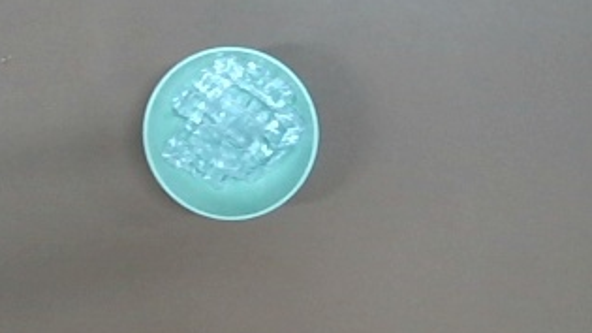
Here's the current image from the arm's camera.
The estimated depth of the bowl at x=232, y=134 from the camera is 58.1 cm.
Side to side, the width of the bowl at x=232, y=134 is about 13.6 cm.
